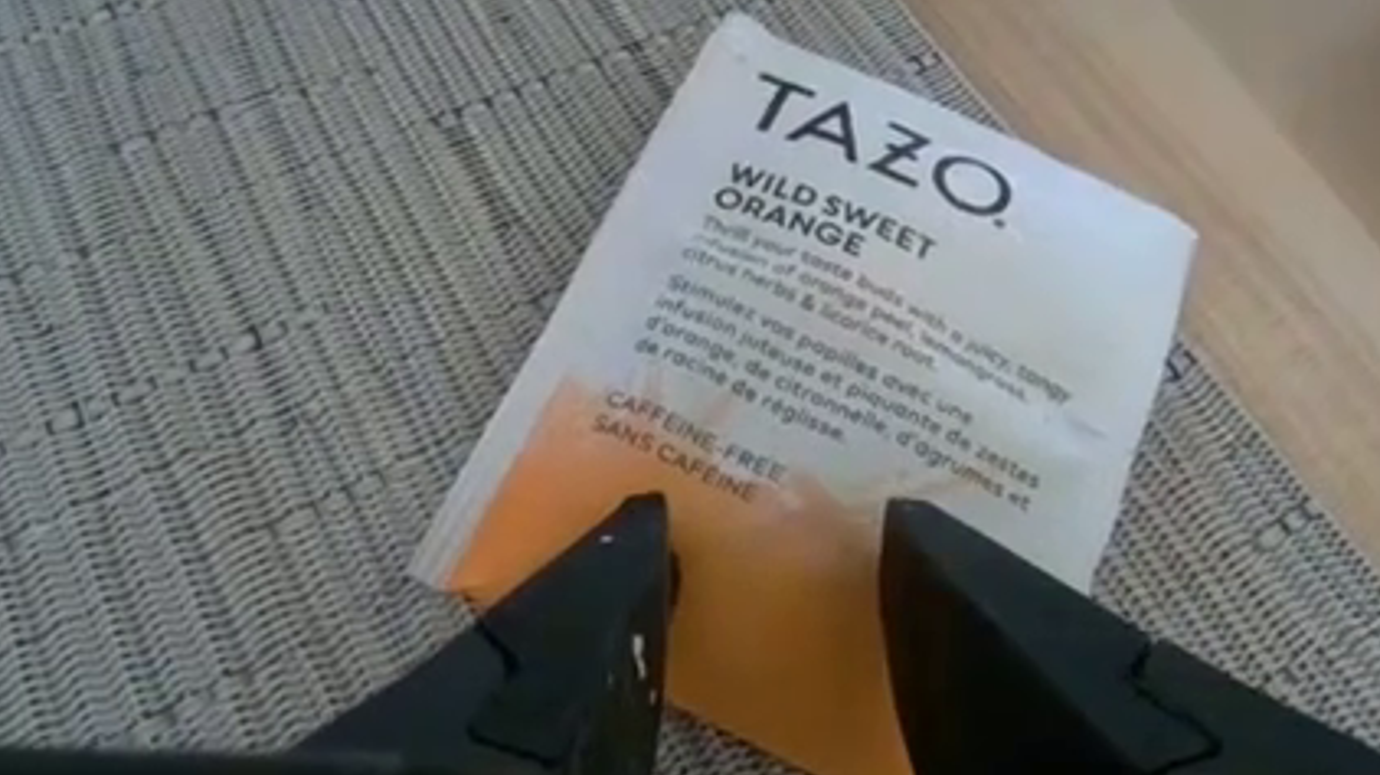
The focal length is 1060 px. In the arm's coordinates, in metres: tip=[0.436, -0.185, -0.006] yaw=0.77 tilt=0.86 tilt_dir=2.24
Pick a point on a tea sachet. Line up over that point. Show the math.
Tea sachet: pixel (858, 328)
Spot straight below the gripper: (754, 552)
Gap right in the picture ≈ 0.010 m
Gap up in the picture ≈ 0.021 m
Picture right, in the arm's axes = (cos(yaw), sin(yaw)) = (cos(0.77), sin(0.77)) = (0.718, 0.696)
Picture up, in the arm's axes = (-sin(yaw), cos(yaw)) = (-0.696, 0.718)
Move = gap right × picture right + gap up × picture up = 0.010 × (0.718, 0.696) + 0.021 × (-0.696, 0.718) = (-0.007, 0.022) m
Goal = tip + move = (0.436, -0.185) + (-0.007, 0.022) = (0.429, -0.163) m
Distance to move = √((-0.007)² + 0.022²) = 0.023 m
Lined up before the move (within 0.02 m)? 0.023 ≥ 0.02, so no
